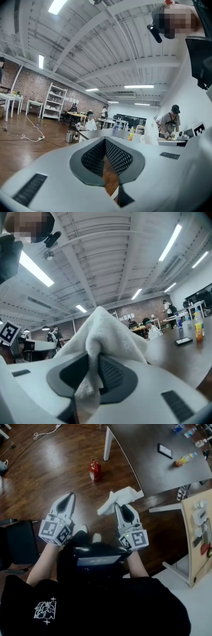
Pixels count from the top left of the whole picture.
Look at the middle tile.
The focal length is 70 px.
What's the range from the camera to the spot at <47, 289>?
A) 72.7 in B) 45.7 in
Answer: A)
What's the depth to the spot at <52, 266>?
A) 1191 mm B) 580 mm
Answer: A)
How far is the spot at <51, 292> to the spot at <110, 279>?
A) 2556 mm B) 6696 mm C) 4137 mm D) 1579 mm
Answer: A)
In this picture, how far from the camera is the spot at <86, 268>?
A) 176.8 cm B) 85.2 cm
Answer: A)
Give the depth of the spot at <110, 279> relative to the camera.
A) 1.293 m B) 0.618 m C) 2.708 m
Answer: C)
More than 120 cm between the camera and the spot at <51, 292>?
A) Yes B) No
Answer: A)
